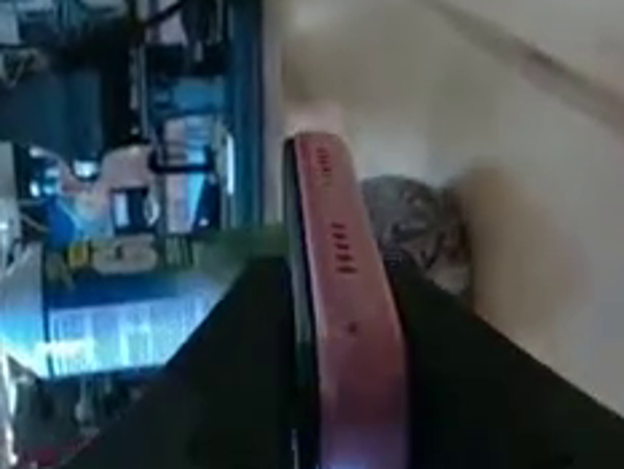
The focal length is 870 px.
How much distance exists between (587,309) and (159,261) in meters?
0.241

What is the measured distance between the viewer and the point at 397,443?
0.078 m

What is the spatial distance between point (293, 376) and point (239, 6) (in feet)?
1.853

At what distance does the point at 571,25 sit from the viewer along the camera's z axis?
0.232m

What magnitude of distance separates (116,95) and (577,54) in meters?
0.418

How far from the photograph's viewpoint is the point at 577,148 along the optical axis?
23.8 cm

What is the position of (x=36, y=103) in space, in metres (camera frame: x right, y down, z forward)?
(-0.187, -0.089, 0.573)

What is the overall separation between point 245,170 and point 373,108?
25.7 cm

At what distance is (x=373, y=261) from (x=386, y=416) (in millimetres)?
21

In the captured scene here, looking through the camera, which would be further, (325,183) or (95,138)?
(95,138)

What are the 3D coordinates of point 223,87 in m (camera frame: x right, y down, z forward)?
(-0.066, -0.110, 0.634)

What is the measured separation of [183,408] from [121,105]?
552 millimetres

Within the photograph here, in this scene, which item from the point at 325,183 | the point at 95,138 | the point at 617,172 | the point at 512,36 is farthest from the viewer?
the point at 95,138

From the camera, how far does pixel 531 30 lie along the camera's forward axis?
0.253 m

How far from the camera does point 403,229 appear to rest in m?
0.304

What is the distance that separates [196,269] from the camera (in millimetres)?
430

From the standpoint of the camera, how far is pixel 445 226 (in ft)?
1.014

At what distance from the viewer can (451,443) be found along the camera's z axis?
7.1cm

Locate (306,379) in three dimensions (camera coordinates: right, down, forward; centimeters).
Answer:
(-0.1, 1.3, 7.9)

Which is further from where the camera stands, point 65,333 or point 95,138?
point 95,138

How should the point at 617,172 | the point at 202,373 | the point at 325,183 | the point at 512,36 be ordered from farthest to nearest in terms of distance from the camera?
the point at 512,36, the point at 617,172, the point at 325,183, the point at 202,373

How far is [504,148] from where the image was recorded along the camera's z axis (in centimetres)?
27.9

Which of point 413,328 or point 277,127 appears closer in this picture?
point 413,328
